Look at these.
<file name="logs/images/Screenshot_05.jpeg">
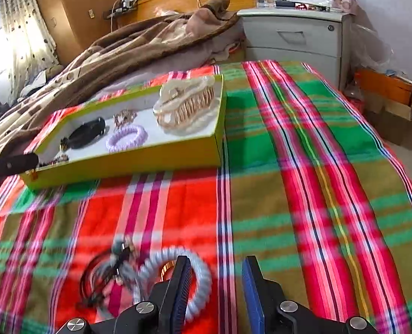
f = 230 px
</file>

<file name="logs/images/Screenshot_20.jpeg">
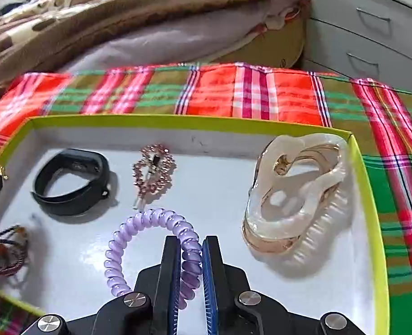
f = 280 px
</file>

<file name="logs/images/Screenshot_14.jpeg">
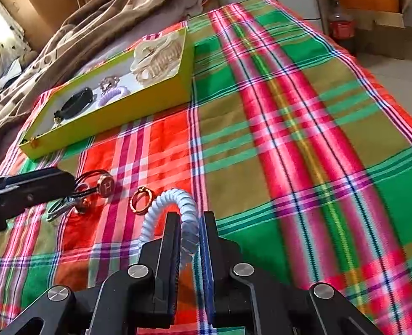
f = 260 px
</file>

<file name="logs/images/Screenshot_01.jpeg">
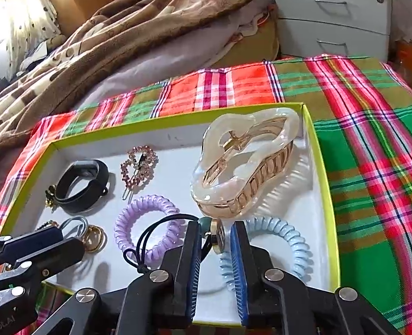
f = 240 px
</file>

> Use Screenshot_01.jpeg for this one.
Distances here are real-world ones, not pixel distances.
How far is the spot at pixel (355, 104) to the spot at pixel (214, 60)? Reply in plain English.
Going straight from the spot at pixel (355, 104) to the spot at pixel (214, 60) covers 507 mm.
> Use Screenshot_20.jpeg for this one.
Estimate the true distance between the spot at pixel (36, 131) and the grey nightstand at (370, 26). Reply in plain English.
A string stretched from the spot at pixel (36, 131) to the grey nightstand at (370, 26) would measure 791 mm.
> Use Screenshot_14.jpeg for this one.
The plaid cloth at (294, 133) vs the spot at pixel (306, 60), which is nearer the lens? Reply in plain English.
When the plaid cloth at (294, 133) and the spot at pixel (306, 60) are compared by distance to the camera, the closer is the plaid cloth at (294, 133).
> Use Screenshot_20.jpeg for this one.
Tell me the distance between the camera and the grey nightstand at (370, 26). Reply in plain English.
The camera is separated from the grey nightstand at (370, 26) by 587 mm.
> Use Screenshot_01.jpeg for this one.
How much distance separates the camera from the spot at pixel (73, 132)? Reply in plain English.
The spot at pixel (73, 132) sits 300 mm from the camera.
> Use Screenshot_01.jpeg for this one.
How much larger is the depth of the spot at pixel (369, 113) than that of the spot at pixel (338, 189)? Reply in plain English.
The depth gap between the spot at pixel (338, 189) and the farther spot at pixel (369, 113) is 31 mm.
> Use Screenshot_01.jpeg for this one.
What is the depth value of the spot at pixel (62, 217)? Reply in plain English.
From where the picture was taken, the spot at pixel (62, 217) is about 203 mm away.
